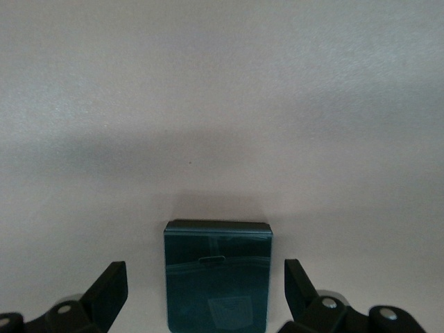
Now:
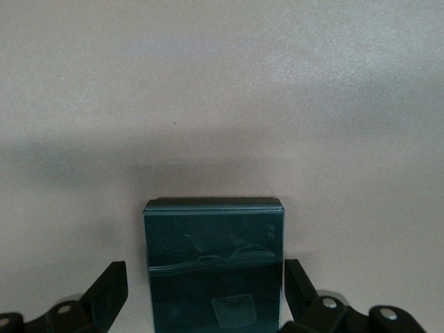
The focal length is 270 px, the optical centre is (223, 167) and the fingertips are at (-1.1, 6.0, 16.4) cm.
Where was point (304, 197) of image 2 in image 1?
[291, 217]
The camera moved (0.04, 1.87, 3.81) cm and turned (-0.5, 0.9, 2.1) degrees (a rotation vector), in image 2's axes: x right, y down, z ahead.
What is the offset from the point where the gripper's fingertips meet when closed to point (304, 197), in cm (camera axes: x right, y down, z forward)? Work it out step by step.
Match in image 1: (291, 217)
Lens distortion: small
With the camera's turn undone = (291, 217) rotated by (0.5, -0.9, -2.1) degrees = (288, 212)
Disparity in x = 288 − 304 = -16 px
Pixels from centre = 288 − 223 = 65 px
Depth = (focal length × move right − pixels from centre × move ahead) / disparity = (270 × 0.04 − 65 × 3.81) / (-16) = (10.8 − 247.65) / (-16) = -236.85 / (-16) = 14.8 cm
Right of the camera = (x − centre x) × depth / focal length = (304 − 223) × 14.8 / 270 = 4.4 cm
Down from the camera = (y − centre y) × depth / focal length = (197 − 167) × 14.8 / 270 = 1.6 cm
From the fingertips = (right, down, depth) − fingertips = (4.4, 1.6, 14.8) − (-1.1, 6.0, 16.4) = (5.5, -4.4, -1.6) cm
Between the fingers? no
